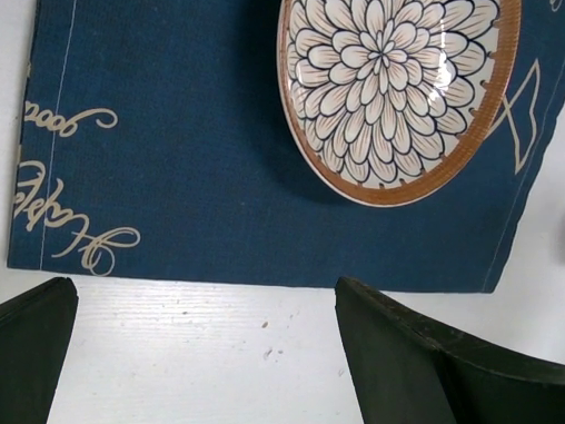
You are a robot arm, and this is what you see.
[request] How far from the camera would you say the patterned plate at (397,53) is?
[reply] 305 mm
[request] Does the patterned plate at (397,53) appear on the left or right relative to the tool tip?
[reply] Right
